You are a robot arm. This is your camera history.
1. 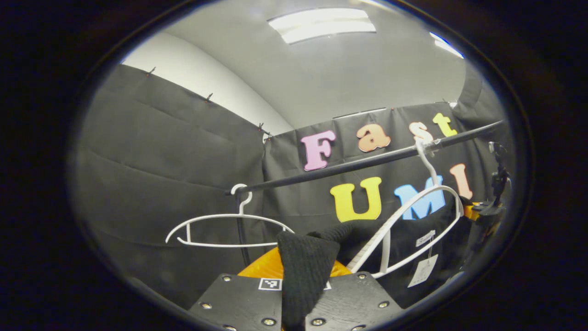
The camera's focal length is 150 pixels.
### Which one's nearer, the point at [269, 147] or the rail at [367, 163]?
Closer: the rail at [367, 163]

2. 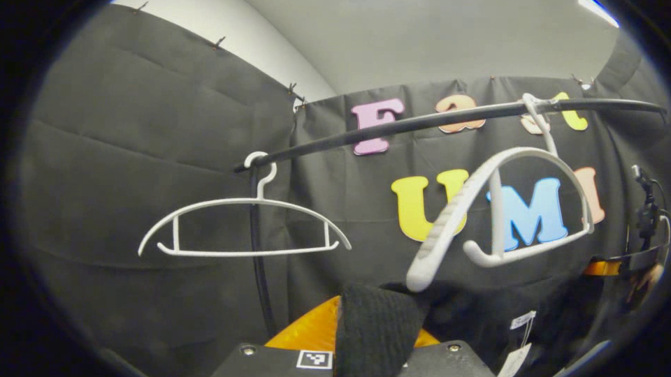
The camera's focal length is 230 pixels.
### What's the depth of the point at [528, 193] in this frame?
Roughly 69.6 cm.

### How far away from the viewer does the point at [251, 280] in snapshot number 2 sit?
Looks like 84.4 cm.

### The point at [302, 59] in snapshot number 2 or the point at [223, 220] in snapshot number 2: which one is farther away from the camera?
That would be the point at [302, 59] in snapshot number 2.

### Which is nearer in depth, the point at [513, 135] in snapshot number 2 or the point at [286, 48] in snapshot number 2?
Pretty sure it's the point at [513, 135] in snapshot number 2.

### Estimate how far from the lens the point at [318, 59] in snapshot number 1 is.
Looks like 158.6 cm.

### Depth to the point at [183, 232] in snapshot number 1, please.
Maybe 52.7 cm.

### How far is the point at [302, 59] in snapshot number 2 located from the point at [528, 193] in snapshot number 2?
My estimate is 262.6 cm.

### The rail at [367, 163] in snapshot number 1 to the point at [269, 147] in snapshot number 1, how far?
The distance is about 130.1 cm.

